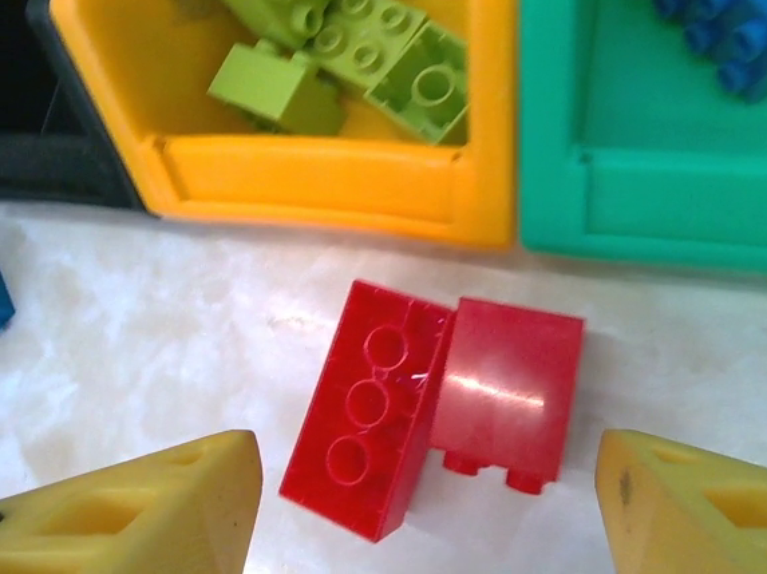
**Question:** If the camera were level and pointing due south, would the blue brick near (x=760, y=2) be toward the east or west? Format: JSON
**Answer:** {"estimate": "west"}

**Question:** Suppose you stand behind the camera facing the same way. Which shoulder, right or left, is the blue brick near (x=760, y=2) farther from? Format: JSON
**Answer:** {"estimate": "left"}

